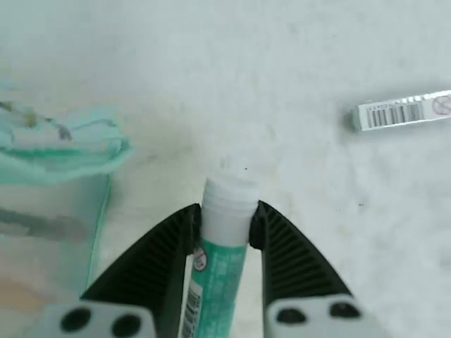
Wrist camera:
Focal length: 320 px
the barcode seen at column 405, row 112, width
(Unit: mm)
-> 11 millimeters
Give me the depth of the barcode seen at column 405, row 112.
a: 193 millimeters
b: 410 millimeters
-> a: 193 millimeters
